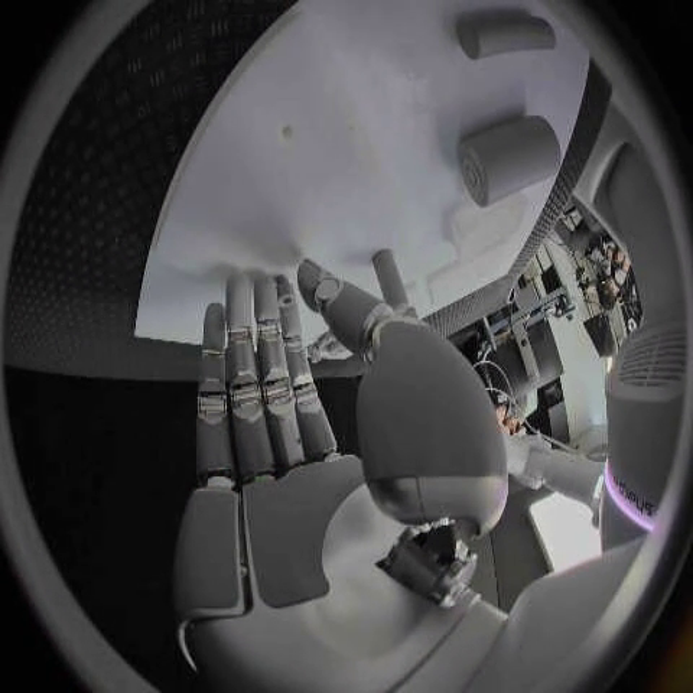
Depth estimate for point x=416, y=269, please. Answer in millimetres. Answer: 195 mm.
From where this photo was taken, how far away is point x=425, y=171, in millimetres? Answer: 93 mm.
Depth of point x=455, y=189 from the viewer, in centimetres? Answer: 10.9 cm.
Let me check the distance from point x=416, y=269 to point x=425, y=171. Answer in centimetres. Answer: 10.8 cm.
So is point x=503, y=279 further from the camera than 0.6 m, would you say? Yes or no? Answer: No.
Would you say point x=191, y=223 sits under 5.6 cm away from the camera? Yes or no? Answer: No.
